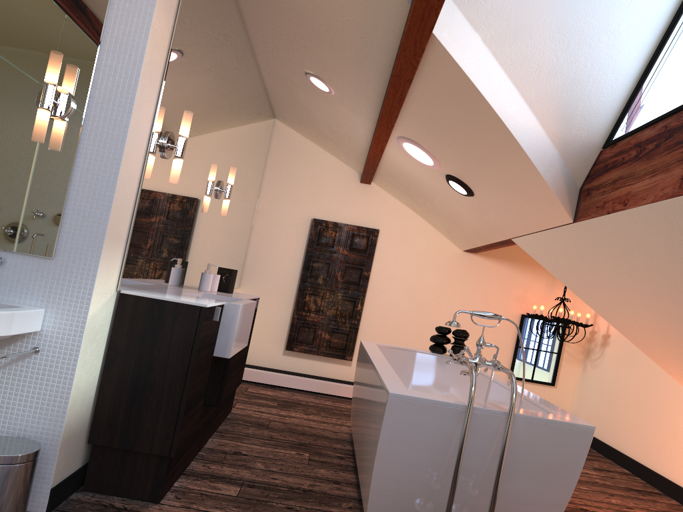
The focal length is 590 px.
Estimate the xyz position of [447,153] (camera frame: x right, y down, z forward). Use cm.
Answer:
(64, -76, 356)

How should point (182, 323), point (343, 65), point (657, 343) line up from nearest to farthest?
1. point (182, 323)
2. point (657, 343)
3. point (343, 65)

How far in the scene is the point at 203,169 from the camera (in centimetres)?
338

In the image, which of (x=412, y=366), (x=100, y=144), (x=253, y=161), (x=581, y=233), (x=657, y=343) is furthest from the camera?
(x=253, y=161)

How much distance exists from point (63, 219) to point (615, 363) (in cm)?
454

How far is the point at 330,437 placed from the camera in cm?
403

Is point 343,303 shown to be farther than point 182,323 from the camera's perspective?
Yes

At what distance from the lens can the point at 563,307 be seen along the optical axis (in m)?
5.73

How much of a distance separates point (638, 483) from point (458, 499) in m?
2.53

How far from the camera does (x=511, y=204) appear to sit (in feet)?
11.7

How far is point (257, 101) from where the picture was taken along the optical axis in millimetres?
4628

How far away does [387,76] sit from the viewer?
10.1ft

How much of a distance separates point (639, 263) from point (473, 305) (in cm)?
305

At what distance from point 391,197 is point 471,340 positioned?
158 cm

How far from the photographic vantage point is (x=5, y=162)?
2189mm

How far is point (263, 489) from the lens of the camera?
286cm

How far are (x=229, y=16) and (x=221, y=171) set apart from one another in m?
0.95

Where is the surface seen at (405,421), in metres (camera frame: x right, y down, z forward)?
(0.25, 0.54, 2.26)

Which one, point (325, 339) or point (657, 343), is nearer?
point (657, 343)

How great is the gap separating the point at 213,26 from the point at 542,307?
363cm

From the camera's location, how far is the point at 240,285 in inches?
223

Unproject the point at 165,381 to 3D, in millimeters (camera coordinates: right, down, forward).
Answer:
(-732, 424, 2452)

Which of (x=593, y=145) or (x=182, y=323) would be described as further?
(x=593, y=145)
